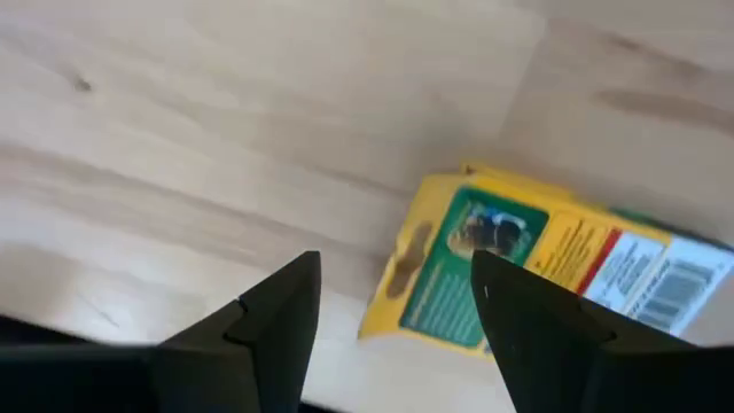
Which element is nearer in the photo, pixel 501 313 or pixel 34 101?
pixel 501 313

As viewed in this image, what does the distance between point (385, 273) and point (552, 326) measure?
7.1 cm

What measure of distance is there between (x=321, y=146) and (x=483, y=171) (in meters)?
0.056

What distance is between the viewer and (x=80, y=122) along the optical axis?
0.137 metres

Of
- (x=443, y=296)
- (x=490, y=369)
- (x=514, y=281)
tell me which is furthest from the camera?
(x=490, y=369)

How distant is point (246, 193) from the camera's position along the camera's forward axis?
0.466 ft

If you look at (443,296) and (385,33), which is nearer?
(385,33)

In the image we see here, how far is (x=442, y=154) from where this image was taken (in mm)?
130

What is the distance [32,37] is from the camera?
127 mm

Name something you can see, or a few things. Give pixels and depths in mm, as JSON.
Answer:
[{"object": "yellow-green box", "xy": [559, 248], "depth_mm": 127}]

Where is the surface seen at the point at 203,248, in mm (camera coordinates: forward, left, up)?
(153, 67, -18)

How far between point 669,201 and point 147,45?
18.7 centimetres

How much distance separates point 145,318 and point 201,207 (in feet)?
0.225

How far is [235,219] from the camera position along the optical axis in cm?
14.7

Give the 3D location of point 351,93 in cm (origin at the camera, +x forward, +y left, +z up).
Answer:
(12.5, 0.5, 3.7)

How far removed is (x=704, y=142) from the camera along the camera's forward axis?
0.121 m

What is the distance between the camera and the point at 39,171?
0.146 meters

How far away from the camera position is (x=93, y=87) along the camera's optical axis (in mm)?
131
